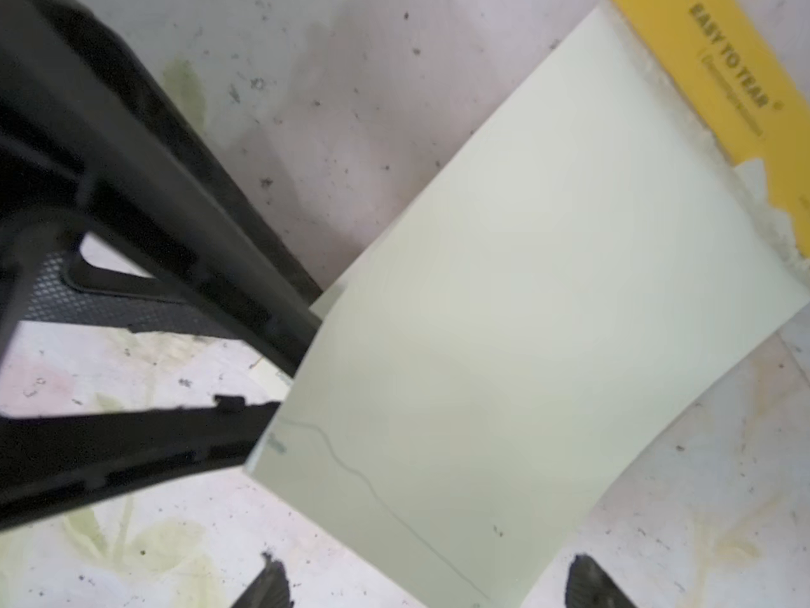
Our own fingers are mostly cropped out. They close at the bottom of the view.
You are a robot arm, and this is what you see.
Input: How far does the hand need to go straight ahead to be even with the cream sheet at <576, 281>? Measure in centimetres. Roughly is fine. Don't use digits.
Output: Five centimetres
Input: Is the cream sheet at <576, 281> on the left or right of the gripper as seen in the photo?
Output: Right
